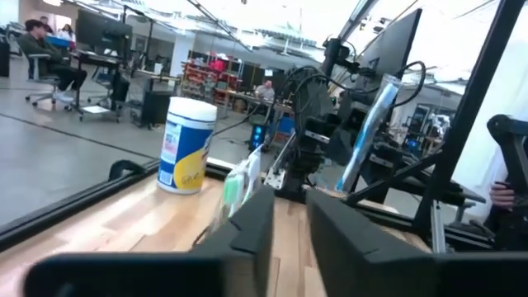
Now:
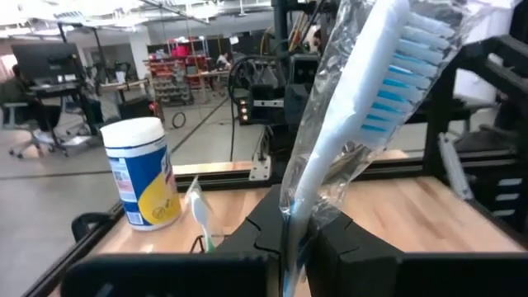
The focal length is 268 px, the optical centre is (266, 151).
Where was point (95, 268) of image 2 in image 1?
on the gripper
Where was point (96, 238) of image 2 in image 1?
[126, 183]
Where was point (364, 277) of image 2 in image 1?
on the gripper
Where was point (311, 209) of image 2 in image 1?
moved
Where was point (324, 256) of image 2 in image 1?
on the gripper
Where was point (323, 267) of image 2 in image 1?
on the gripper
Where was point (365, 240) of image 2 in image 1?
on the gripper
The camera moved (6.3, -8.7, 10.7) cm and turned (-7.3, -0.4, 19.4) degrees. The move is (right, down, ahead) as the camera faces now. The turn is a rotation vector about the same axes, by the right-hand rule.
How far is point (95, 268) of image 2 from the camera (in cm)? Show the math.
In image 1: it moves with the camera, so can't triangulate
Estimated depth ≈ 3.5 cm
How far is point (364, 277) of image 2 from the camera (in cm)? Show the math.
In image 1: it moves with the camera, so can't triangulate
Estimated depth ≈ 4.8 cm
